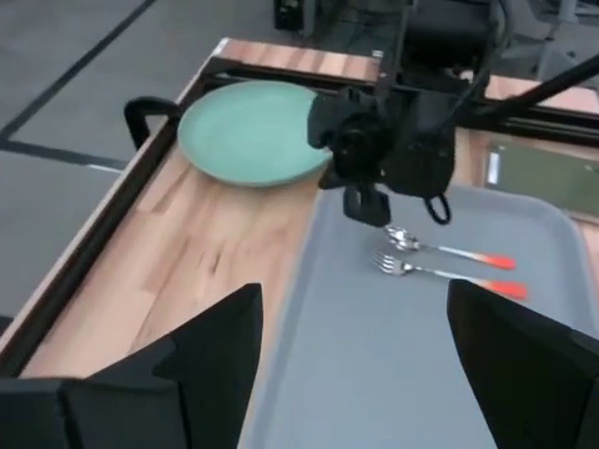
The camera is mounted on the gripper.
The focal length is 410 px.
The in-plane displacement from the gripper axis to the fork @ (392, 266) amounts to 8 centimetres to the right and 16 centimetres down.
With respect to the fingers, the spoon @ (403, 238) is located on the right.
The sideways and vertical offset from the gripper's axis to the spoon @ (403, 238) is 10 centimetres to the right and 14 centimetres down.
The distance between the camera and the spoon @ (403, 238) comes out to 54 centimetres.
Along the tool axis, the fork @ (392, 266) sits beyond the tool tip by 37 centimetres.
